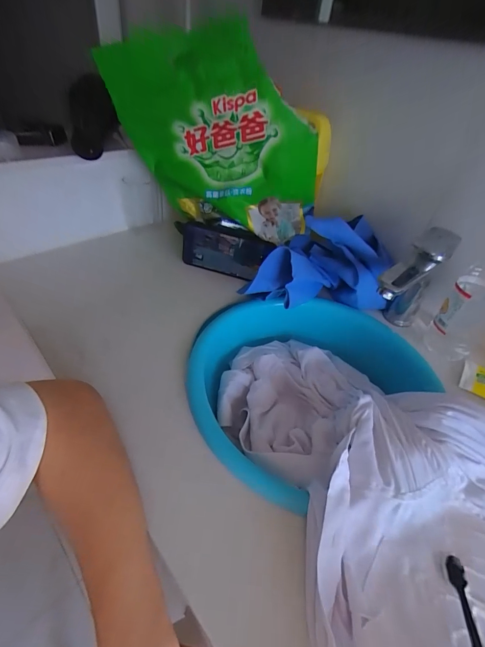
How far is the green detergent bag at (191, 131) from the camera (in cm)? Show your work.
Edges: (147, 30), (283, 243)
Real span ≈ 39.6 cm
Span in the image = √((283 - 147)² + (243 - 30)²) = 253 px
Focal length ≈ 330 px
Distance = focal length × real span / span in the image = 330 × 39.6 / 253 = 51.7 cm
